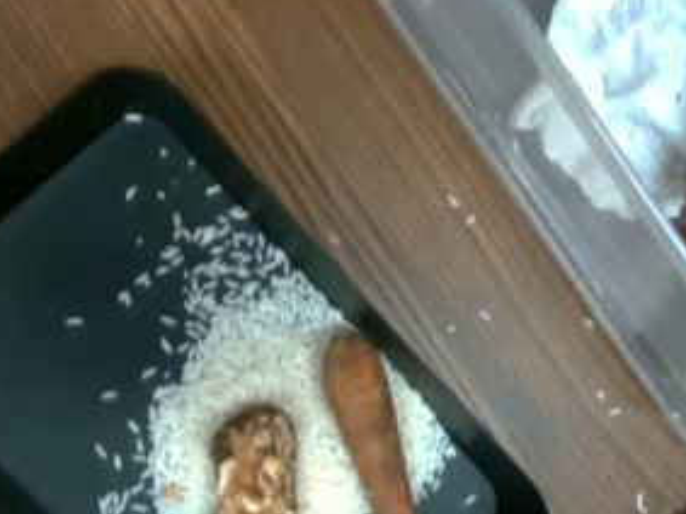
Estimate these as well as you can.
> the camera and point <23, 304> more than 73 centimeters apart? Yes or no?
No
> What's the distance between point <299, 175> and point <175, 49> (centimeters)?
7.5 centimeters
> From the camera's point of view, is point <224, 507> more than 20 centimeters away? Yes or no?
Yes
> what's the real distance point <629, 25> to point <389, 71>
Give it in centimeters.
11.2 centimeters
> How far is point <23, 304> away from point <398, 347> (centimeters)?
15.9 centimeters
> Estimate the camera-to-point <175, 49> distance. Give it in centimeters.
35.3 centimeters
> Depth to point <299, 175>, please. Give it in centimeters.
35.8 centimeters
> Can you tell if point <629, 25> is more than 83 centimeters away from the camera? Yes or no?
No
